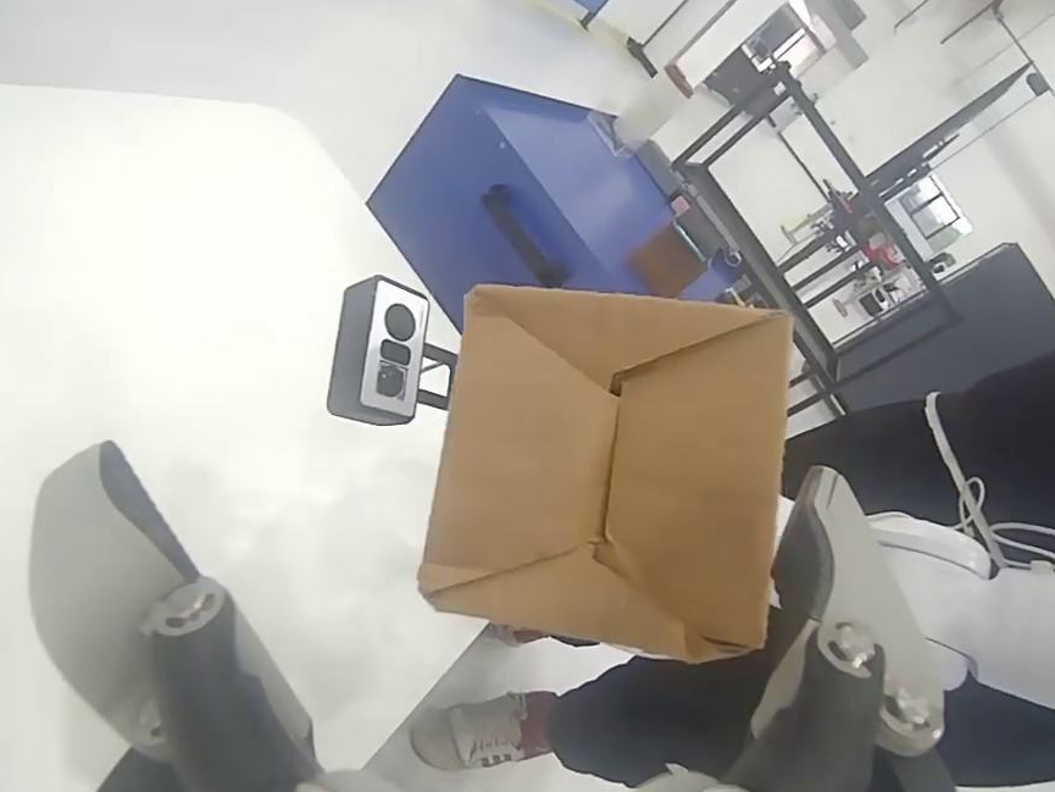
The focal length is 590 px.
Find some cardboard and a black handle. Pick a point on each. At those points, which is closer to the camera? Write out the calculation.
Cardboard: at (615, 441), depth ≈ 14.7 cm
Black handle: at (495, 199), depth ≈ 69.5 cm
Depths: 14.7 < 69.5
Closer to the camera: cardboard
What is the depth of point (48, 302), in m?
0.393
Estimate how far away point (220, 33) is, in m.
1.802
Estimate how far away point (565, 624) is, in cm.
14.2
